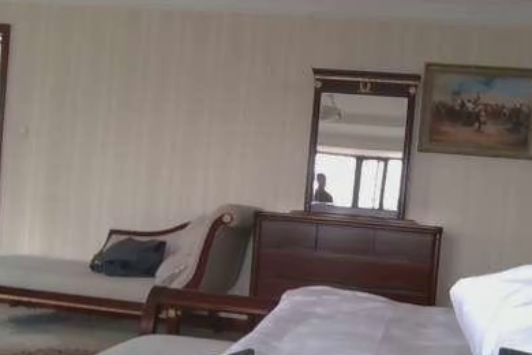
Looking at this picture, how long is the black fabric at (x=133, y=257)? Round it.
0.4 meters.
